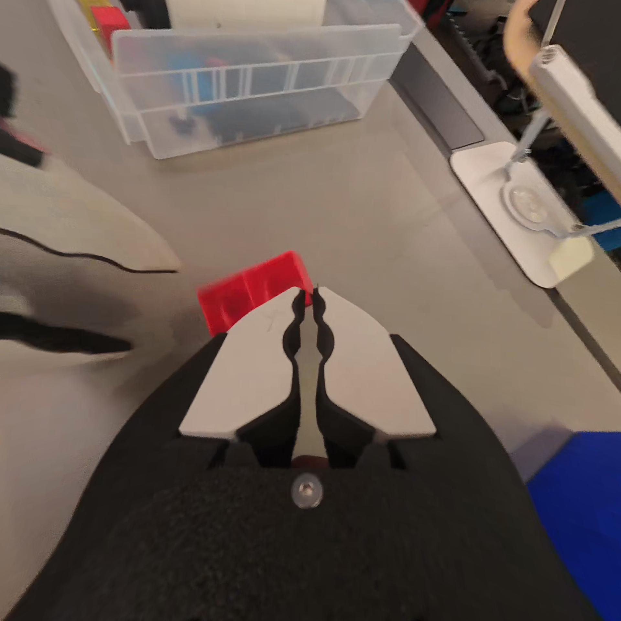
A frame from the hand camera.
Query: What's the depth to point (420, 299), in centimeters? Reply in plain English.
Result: The depth of point (420, 299) is 28.2 centimeters.
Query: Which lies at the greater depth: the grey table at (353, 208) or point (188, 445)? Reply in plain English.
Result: Of the grey table at (353, 208) and point (188, 445), the one sitting further away is the grey table at (353, 208).
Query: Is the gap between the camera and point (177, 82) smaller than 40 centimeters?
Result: yes
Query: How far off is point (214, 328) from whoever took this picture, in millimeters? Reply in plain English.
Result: In this image, the depth of point (214, 328) is roughly 145 millimeters.
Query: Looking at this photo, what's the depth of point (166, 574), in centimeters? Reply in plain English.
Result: Point (166, 574) is at a depth of 4.0 centimeters.
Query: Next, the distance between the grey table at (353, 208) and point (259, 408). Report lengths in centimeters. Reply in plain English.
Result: The 3D distance between the grey table at (353, 208) and point (259, 408) comes to 27.6 centimeters.
